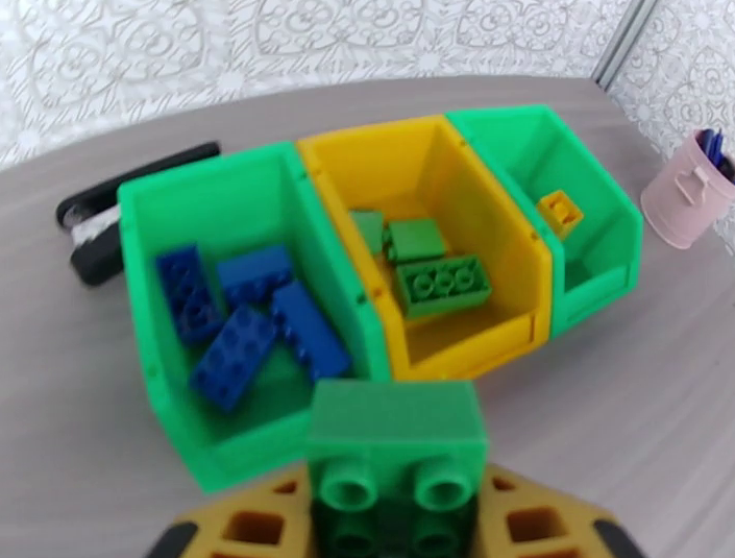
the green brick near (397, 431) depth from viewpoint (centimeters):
7.0
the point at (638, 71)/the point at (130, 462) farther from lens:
point at (638, 71)
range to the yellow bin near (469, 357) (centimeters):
25.5
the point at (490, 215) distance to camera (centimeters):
29.0
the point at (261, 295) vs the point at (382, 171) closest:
point at (261, 295)
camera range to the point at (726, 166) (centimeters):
35.5
